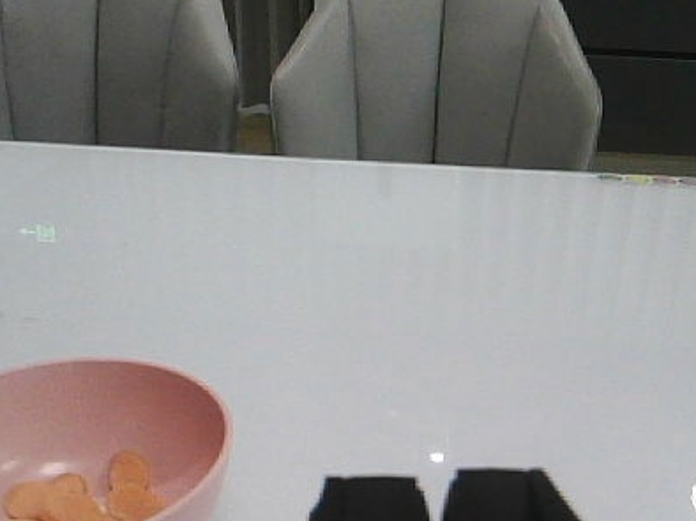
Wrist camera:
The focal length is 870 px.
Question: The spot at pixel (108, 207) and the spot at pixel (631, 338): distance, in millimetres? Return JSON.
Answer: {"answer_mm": 456}

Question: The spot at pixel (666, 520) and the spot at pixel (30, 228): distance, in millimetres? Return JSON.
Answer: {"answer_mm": 536}

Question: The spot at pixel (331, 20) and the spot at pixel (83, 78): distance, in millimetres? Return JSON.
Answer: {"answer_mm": 409}

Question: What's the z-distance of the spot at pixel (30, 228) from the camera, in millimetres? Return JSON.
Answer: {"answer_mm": 720}

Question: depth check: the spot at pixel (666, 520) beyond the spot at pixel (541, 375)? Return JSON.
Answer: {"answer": false}

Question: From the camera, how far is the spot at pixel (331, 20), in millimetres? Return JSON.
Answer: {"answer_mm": 1280}

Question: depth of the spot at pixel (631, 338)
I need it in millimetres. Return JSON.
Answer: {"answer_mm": 565}

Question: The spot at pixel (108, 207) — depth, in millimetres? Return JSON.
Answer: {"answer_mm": 774}

